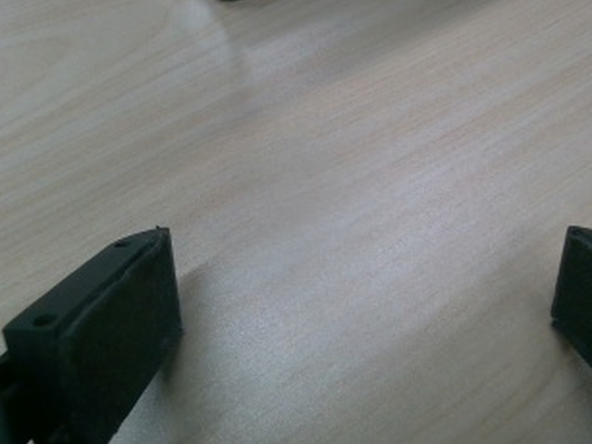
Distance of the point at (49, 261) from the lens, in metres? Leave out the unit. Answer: 0.108
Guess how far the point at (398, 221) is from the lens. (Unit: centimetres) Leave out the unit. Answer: 10.8
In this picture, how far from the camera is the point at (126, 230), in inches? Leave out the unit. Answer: 4.4
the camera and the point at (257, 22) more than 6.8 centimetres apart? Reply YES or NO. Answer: YES
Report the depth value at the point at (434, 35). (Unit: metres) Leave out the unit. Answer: 0.139
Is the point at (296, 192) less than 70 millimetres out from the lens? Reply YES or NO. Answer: NO
